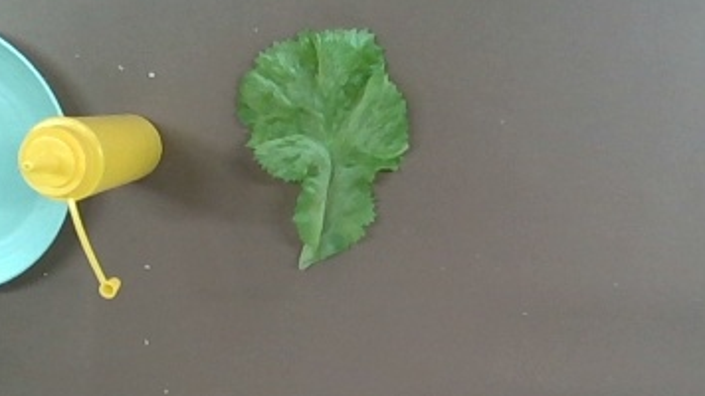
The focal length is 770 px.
After a quarter turn clockwise of the image, which of the yellow squeeze bottle @ (74, 159) or the lettuce leaf lies closer to the left edge?
A) the yellow squeeze bottle B) the lettuce leaf

A) the yellow squeeze bottle

Cropping away the half of the image with the yellow squeeze bottle @ (74, 159), which half would be kept, right or left?
A) right B) left

A) right

Would 'it's to the left of the lettuce leaf' be a correct hint for locating the yellow squeeze bottle @ (74, 159) in this photo?
A) no B) yes

B) yes

Working up from the photo's lower edge, would the lettuce leaf be met sooner than the yellow squeeze bottle @ (74, 159)?
A) yes B) no

B) no

